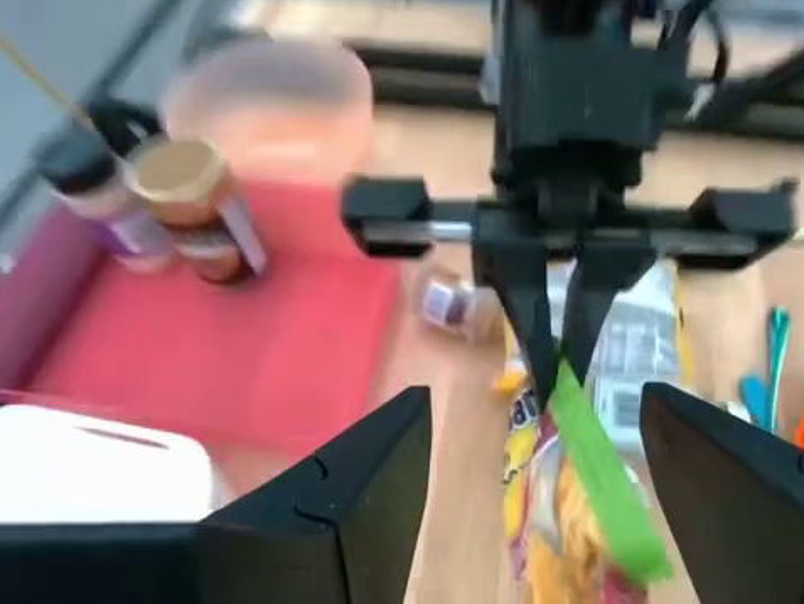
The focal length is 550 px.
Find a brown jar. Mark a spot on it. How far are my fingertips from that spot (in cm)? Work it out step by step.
Where the fingertips would meet: at (532, 401), depth: about 11.0 cm
Brown jar: at (179, 174), depth: about 34.6 cm
Forward = object depth - fingertip depth = 34.6 - 11.0 = 23.6 cm
Right of the fingertips: about -20.3 cm
Down from the fingertips: about -10.3 cm
Total distance = sqrt(forward^2 + right^2 + down^2) = sqrt(23.6^2 + (-20.3)^2 + (-10.3)^2) = 32.8 cm
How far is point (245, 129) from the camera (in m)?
0.488
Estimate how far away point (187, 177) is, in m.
0.345
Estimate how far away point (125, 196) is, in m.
0.381
